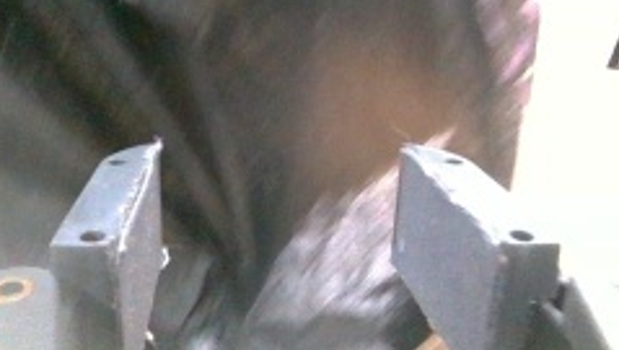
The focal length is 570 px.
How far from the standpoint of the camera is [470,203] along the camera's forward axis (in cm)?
8.4

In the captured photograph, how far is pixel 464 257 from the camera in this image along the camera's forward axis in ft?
0.272

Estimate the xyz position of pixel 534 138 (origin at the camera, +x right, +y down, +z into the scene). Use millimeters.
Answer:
(169, -28, 455)

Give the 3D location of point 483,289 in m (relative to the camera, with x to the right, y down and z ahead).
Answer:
(0.022, 0.015, 0.078)

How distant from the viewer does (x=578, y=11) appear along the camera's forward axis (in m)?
1.576

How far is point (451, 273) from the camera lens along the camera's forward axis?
8.7cm

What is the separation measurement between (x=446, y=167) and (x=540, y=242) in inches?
1.00

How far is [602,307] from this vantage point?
0.067 m

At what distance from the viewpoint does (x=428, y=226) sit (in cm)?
9.4

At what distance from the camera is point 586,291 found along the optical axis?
0.070 meters

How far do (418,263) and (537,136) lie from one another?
1.300ft

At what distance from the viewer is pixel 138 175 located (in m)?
0.087

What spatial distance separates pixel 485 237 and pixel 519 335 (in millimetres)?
14

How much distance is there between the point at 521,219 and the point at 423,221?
1.9 centimetres

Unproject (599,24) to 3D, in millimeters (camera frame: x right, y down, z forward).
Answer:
(742, -392, 1555)

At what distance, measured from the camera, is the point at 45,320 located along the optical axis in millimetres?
57
